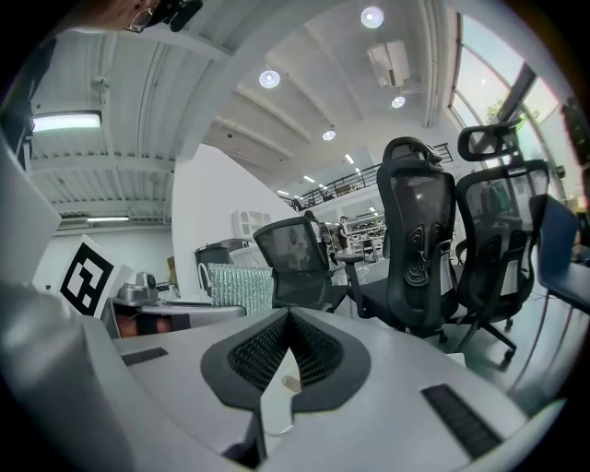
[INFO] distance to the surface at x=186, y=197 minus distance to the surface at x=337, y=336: 5.2 ft
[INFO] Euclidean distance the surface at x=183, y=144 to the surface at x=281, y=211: 10.2 ft
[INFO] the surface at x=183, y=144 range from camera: 4.5 ft
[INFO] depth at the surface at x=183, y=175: 5.2 ft
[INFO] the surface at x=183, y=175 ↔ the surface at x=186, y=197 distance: 1.1 ft
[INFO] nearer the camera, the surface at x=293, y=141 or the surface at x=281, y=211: the surface at x=281, y=211
